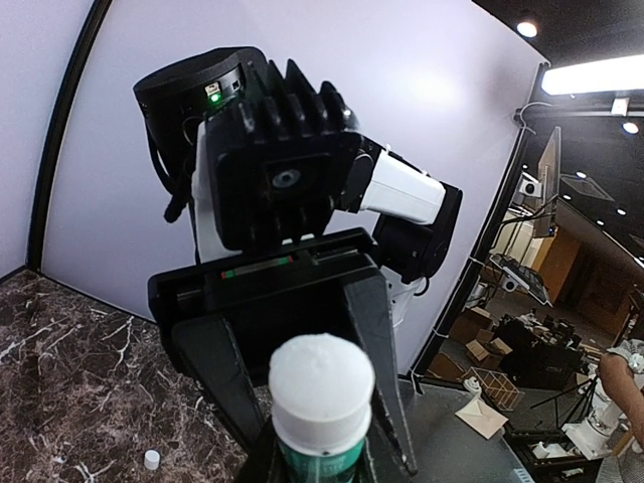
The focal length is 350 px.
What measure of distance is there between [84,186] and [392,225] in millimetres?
661

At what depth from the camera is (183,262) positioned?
720mm

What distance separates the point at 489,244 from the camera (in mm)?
752

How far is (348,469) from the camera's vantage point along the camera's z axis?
0.212 feet

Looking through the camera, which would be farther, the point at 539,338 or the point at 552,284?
the point at 552,284

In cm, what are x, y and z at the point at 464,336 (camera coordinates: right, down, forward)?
(163.9, 101.7, 342.6)

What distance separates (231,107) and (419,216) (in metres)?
0.342

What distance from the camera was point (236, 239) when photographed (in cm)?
10.0

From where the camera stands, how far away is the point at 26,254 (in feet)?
2.082

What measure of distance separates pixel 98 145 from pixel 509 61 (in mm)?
963

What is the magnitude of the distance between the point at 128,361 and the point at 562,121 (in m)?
0.954

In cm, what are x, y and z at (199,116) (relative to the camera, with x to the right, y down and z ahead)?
(-5.4, -6.0, 15.0)

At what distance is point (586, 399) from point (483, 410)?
8.825 ft

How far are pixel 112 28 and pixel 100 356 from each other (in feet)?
2.205

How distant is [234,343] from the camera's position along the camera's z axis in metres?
0.114

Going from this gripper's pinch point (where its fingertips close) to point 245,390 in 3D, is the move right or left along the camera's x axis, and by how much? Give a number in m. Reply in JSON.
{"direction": "left", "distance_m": 0.025}

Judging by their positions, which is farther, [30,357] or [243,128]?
[30,357]

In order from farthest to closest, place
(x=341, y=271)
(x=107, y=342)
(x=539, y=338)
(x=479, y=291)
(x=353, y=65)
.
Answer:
(x=539, y=338), (x=479, y=291), (x=353, y=65), (x=107, y=342), (x=341, y=271)

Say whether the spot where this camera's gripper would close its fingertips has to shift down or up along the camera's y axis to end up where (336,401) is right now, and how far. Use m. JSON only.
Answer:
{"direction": "up", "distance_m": 0.029}

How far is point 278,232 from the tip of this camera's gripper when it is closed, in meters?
0.060

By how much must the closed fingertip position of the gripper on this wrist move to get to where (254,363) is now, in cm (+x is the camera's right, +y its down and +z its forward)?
(-3.0, 0.2, 6.1)

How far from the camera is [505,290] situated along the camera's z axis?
2.843ft

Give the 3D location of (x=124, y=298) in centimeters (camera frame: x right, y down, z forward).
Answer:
(-44.9, 13.1, 73.0)

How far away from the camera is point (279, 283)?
13.1 cm

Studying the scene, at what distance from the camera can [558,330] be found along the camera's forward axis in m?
3.132

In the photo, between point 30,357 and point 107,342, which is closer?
point 30,357

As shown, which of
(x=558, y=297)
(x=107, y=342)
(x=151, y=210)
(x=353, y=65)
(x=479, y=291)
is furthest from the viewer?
(x=558, y=297)
